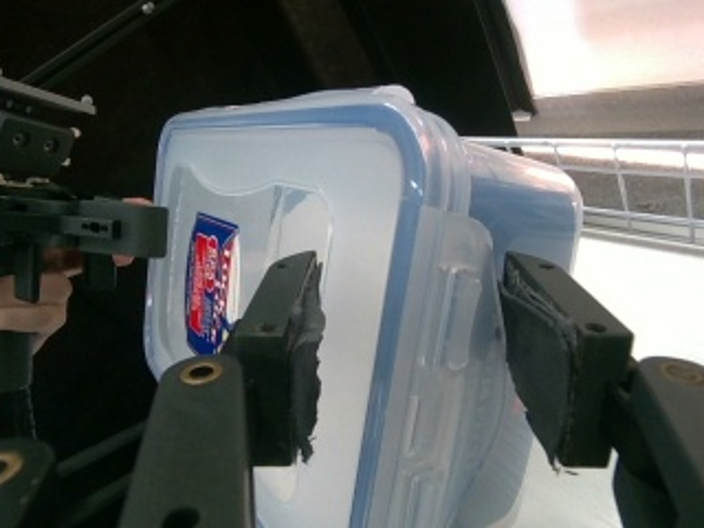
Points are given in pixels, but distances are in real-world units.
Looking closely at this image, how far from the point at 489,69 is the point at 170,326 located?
1.17m

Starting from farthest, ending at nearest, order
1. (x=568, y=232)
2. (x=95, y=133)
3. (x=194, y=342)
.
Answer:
(x=95, y=133) > (x=194, y=342) > (x=568, y=232)

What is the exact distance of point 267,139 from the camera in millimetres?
157

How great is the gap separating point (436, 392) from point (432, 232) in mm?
31

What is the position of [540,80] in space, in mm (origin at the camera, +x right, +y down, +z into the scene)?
(644, -629, 1604)

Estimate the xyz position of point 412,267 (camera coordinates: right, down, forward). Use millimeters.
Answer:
(11, 1, 83)

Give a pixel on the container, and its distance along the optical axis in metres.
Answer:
(346, 221), 0.106 metres

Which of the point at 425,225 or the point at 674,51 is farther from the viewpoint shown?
the point at 674,51

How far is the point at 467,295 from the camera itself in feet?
0.29

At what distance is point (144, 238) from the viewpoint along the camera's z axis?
0.706ft

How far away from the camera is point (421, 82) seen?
1334 mm

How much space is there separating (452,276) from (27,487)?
6.7cm

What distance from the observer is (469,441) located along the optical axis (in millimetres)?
103

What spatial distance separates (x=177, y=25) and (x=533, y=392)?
1.23 m

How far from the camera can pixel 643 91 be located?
54.96 inches

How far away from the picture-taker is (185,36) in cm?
110.9

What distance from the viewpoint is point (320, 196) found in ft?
0.39

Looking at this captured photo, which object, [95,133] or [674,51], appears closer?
[95,133]
